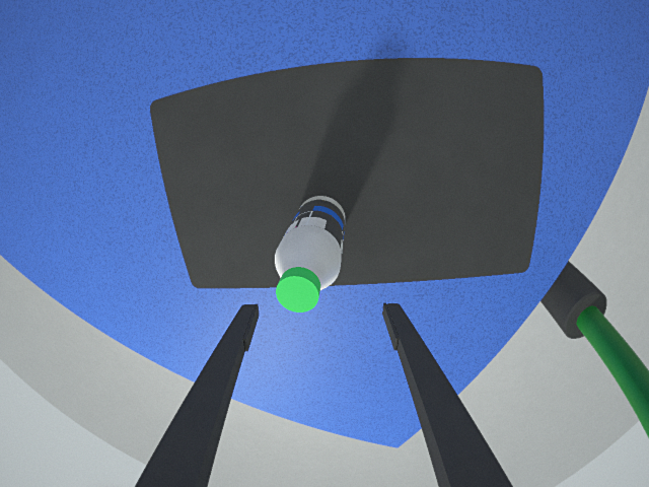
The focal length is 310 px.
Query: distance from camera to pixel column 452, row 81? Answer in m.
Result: 0.274 meters from the camera.
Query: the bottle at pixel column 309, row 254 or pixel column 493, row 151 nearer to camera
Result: I'd say the bottle at pixel column 309, row 254.
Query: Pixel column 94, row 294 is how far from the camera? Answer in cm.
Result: I'd estimate 45.0 centimeters.
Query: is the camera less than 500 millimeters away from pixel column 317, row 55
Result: yes
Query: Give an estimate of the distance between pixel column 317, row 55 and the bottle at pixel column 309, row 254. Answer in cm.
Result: It comes to 20.6 centimeters.
